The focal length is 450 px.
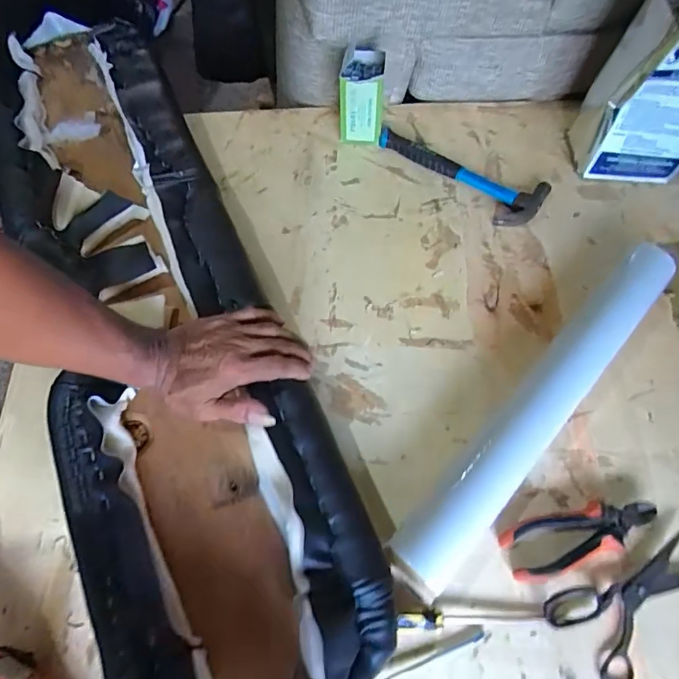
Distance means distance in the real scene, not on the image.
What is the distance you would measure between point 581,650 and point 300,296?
1.623 ft

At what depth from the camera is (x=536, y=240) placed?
0.64 m

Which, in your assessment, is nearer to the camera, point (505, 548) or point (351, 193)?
point (505, 548)

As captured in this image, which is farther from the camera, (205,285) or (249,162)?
(249,162)

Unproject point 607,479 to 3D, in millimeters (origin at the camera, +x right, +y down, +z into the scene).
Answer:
(306, 159, 519)

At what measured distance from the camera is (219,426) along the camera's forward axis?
0.45m

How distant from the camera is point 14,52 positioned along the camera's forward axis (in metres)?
0.60

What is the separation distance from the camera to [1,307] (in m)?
0.30

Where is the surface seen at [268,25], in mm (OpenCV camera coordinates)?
(-160, -706, 1021)

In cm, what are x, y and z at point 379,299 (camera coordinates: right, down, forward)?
(5.4, -5.3, 60.9)

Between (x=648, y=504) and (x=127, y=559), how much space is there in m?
0.53

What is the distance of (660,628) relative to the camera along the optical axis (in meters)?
0.46

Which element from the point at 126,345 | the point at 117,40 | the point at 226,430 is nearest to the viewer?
the point at 126,345

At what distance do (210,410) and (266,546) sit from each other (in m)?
0.13

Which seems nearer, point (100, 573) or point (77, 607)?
point (100, 573)

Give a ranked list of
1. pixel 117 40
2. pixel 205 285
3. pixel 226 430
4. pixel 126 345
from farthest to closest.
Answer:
pixel 117 40 → pixel 205 285 → pixel 226 430 → pixel 126 345

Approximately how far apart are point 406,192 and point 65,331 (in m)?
0.51

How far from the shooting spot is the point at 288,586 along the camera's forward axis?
0.39 metres

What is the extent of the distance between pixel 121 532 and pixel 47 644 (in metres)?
0.16

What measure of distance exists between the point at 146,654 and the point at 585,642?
410mm

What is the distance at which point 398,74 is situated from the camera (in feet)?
2.33

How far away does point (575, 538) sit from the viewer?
1.588 feet

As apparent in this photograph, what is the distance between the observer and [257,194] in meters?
0.69
